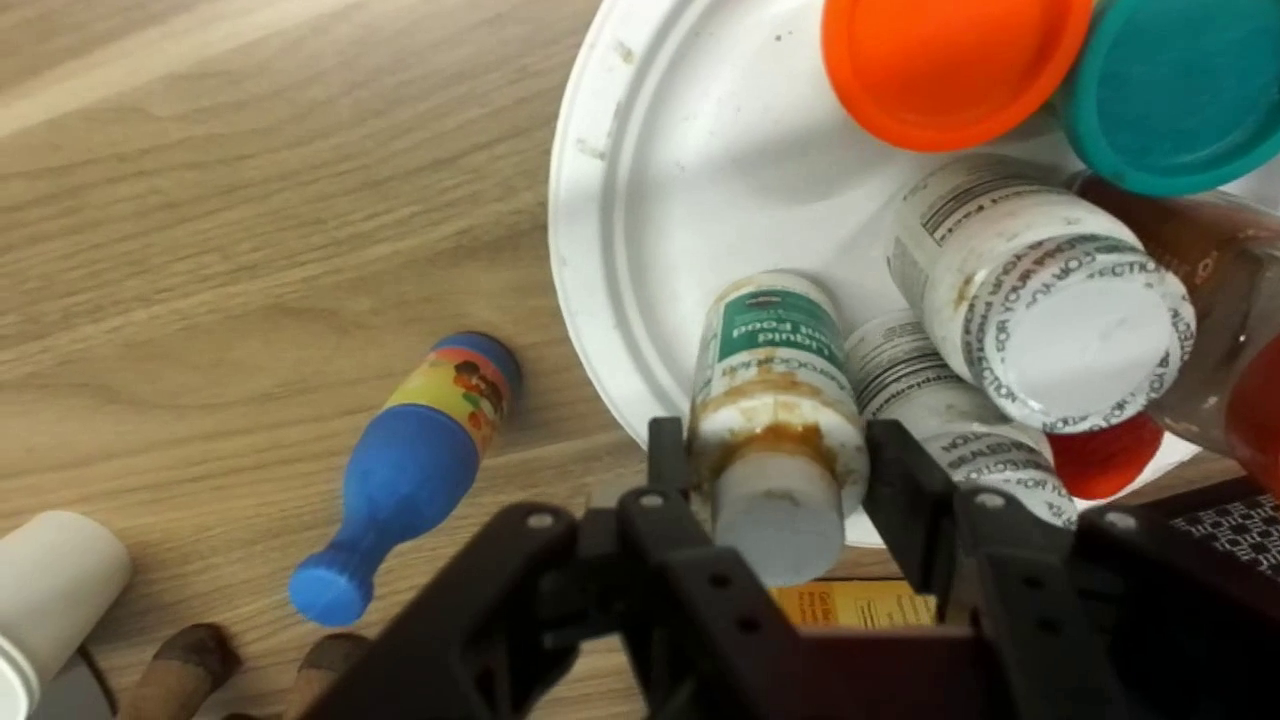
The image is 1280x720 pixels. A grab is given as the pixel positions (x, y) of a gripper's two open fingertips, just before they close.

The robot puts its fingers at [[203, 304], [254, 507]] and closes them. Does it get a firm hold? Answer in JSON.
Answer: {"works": false, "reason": "misses"}

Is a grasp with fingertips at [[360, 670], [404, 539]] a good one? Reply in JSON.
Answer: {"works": false, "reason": "finger_hits_object"}

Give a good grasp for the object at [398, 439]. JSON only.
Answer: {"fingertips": [[299, 487], [467, 518]]}

